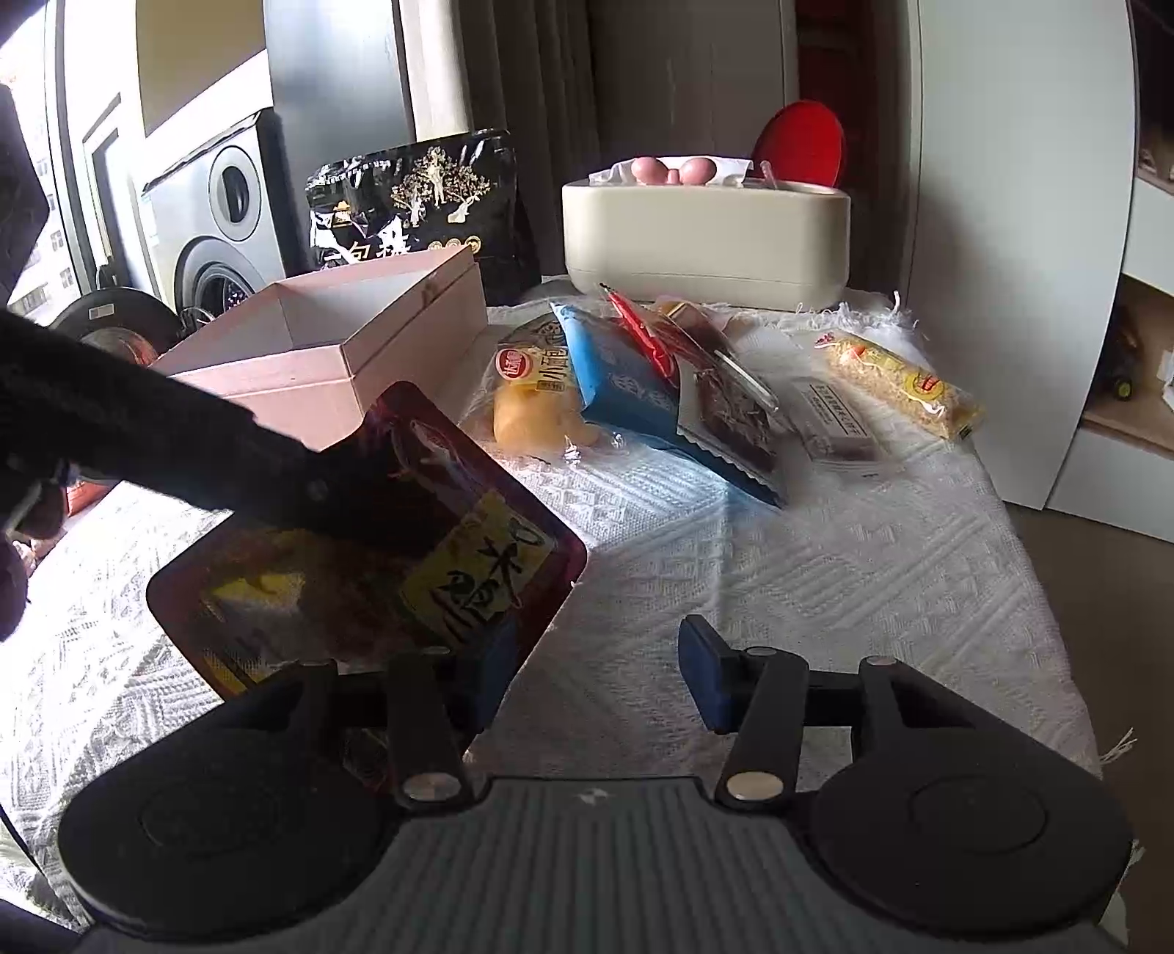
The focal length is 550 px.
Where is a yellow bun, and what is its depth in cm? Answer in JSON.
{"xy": [532, 422], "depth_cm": 24.3}
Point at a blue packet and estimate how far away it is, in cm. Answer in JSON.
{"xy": [625, 392], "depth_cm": 20.4}
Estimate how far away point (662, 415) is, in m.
0.209
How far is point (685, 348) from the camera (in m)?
0.270
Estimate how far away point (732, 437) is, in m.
0.222
